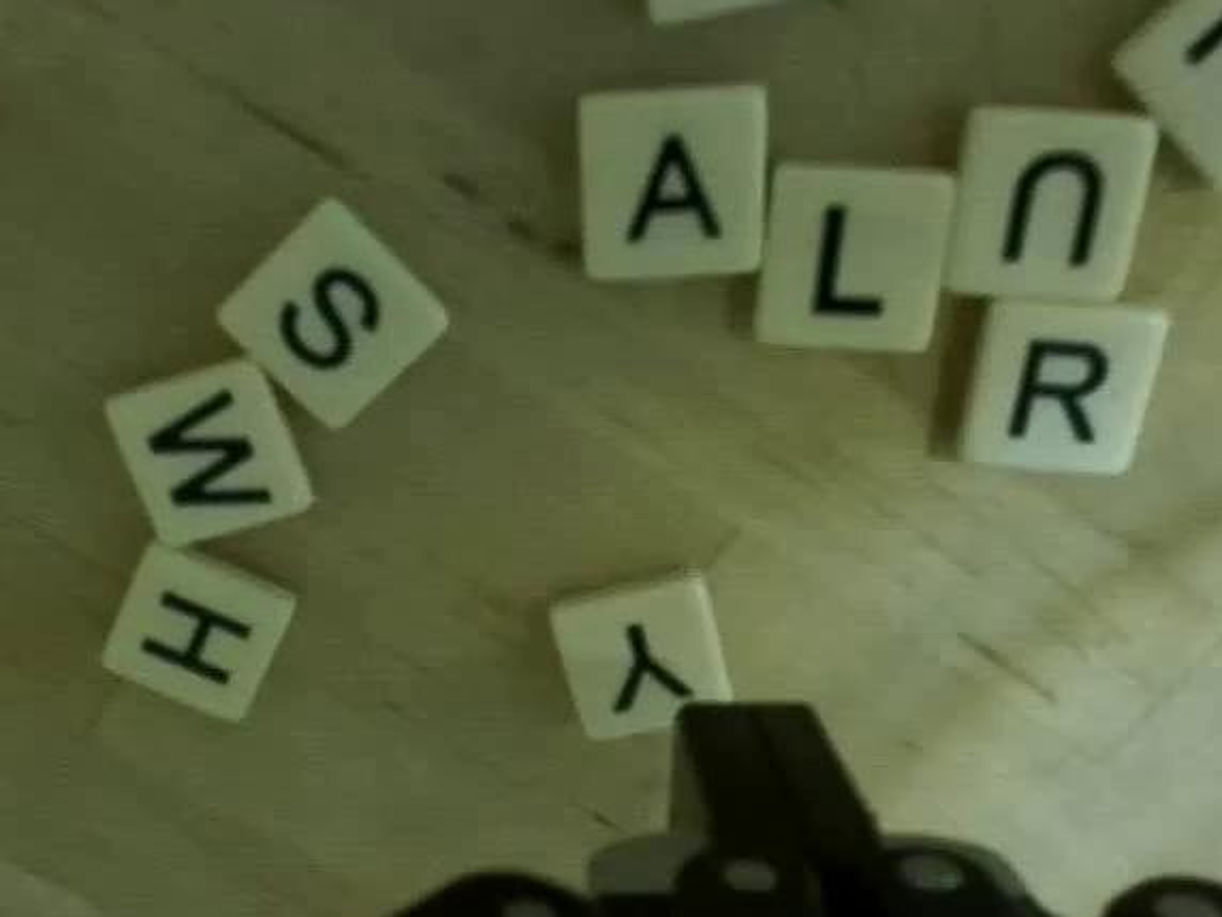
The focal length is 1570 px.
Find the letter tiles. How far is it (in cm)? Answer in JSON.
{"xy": [857, 259], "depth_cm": 16.4}
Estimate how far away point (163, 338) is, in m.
0.177
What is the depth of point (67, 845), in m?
0.210
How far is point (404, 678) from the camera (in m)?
0.195
